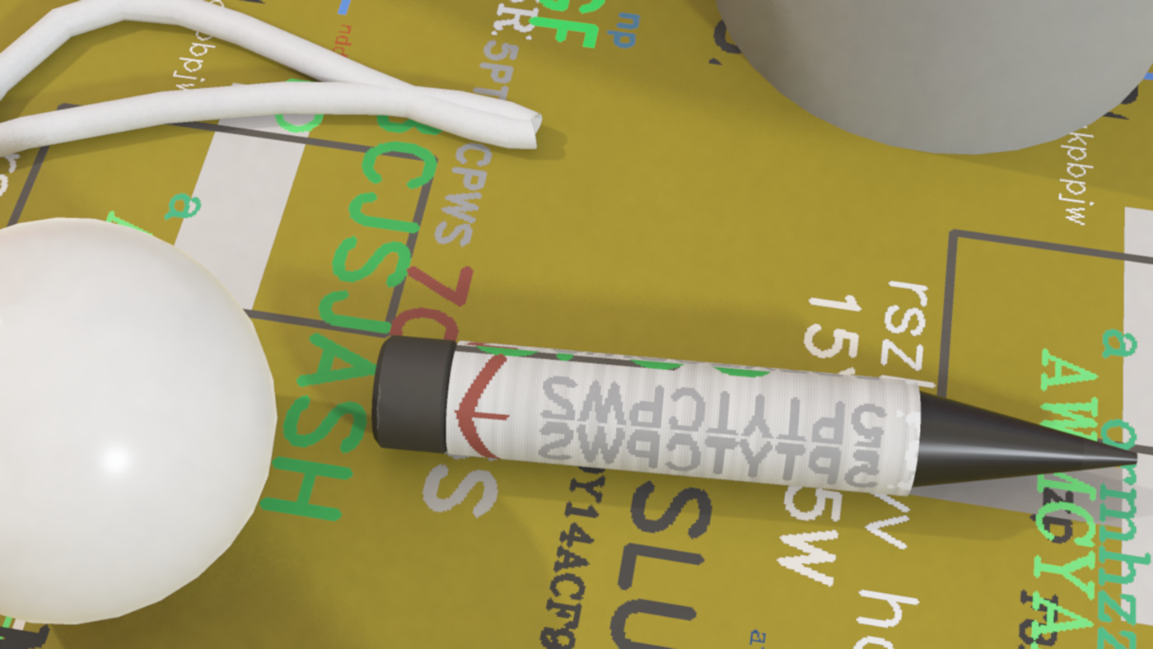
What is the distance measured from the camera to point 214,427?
0.717 feet

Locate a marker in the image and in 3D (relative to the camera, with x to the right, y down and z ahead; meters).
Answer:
(704,419), at (0.019, 0.014, 0.247)

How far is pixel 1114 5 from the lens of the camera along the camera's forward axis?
0.27 m

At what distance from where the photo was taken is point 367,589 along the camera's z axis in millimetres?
251

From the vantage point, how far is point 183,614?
24.9cm

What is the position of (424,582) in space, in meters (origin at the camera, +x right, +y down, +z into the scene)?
(-0.023, 0.039, 0.252)

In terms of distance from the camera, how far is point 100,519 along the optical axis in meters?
0.21

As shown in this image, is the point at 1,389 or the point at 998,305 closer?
the point at 1,389

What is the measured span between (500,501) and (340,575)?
0.03 m

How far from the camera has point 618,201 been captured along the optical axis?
288mm

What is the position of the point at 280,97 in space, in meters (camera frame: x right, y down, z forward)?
(-0.052, -0.040, 0.294)

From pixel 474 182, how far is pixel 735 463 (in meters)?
0.07

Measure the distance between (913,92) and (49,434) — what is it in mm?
153

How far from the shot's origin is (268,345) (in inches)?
10.76

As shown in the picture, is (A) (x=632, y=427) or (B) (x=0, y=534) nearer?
(B) (x=0, y=534)

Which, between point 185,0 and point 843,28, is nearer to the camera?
point 843,28

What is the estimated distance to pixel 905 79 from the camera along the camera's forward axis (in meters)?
0.28

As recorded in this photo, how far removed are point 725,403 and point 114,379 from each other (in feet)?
0.29
